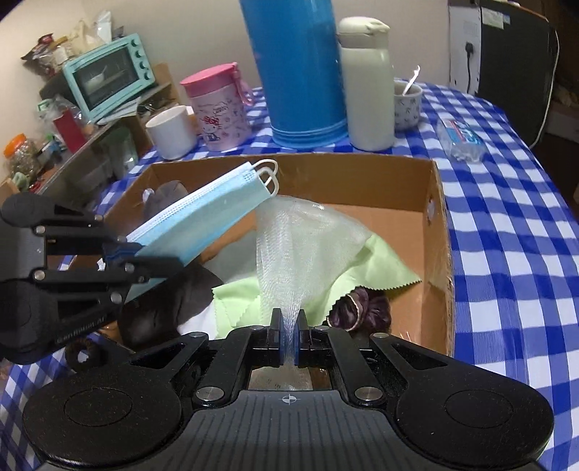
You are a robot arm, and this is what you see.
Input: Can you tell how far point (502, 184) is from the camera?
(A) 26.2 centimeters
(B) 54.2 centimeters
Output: A
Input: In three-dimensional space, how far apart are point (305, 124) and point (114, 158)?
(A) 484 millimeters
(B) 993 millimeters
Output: B
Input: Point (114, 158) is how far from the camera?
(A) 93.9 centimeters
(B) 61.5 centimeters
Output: A
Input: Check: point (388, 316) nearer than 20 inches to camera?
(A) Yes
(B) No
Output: A
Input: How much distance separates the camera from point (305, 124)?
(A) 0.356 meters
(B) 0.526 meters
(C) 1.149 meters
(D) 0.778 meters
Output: A
